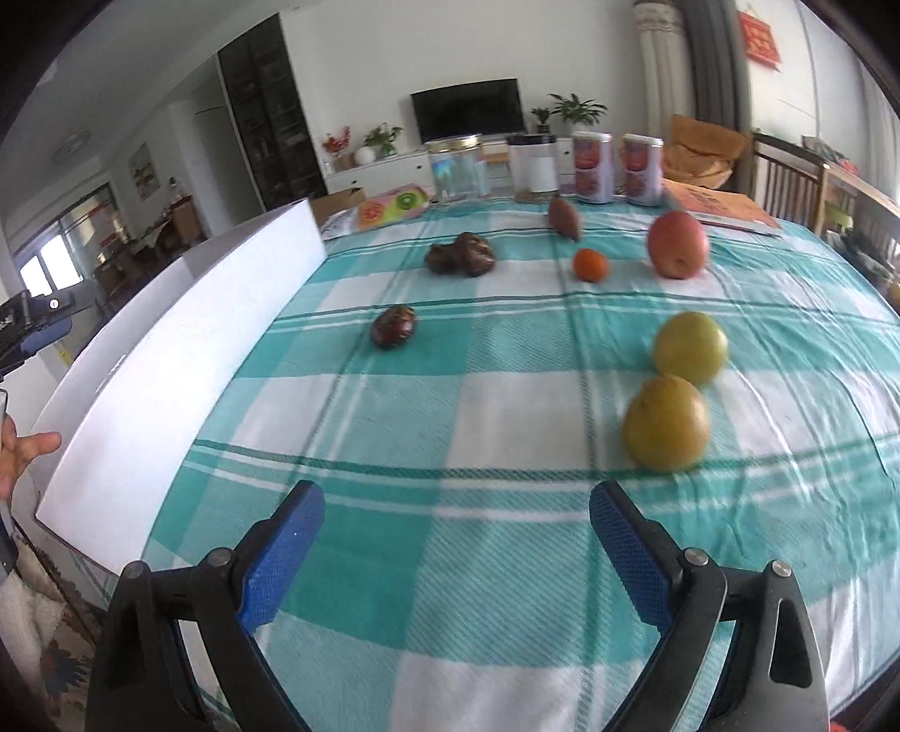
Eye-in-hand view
If the red apple were pushed sideways toward the image's nearest edge, would it go right or left?
1) left
2) right
-> 2)
If the brown pointed fruit at (x=565, y=218) were knocked directly away from the fruit-printed packet at (x=394, y=208), would it slide toward the left or right edge of the picture?
1) right
2) left
-> 1)
If the brown pointed fruit at (x=565, y=218) had been mistakenly moved to exactly where the book is, which way would it need to go back in the image, right or left?
1) left
2) right
-> 1)
If the camera focused exactly on the white-labelled jar, would the red apple be blurred because it lies behind the focus or in front of the focus?
1) in front of the focus
2) behind the focus
-> 1)
Someone faces the lens and wants the red apple. Starting from the single dark brown fruit at (x=394, y=326), which way should they reach, their left or right?
1) right
2) left
-> 2)
If depth is the z coordinate along the optical axis, pointing away from the lens, is the depth of the book lower than that of the single dark brown fruit at (x=394, y=326)?
1) yes
2) no
-> 2)
